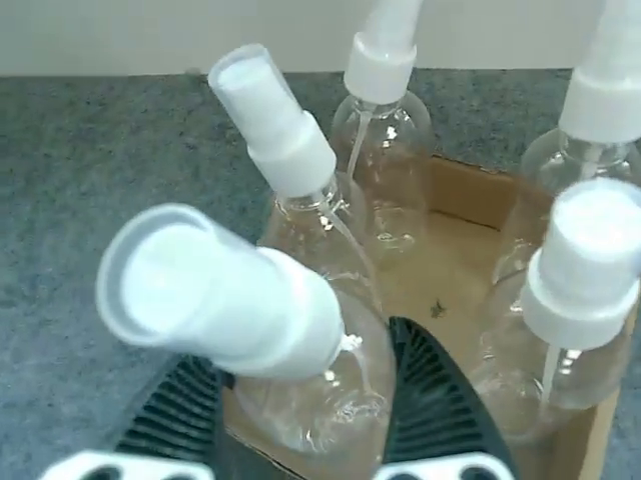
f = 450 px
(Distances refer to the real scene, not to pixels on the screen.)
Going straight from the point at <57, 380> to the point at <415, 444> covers 8.9 inches.
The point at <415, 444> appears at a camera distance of 3.2 inches.
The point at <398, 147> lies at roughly 6.9 inches from the camera.
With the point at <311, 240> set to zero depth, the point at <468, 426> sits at -3.0 inches.
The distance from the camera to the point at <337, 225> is 6.1 inches.
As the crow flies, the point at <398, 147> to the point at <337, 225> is 1.7 inches.
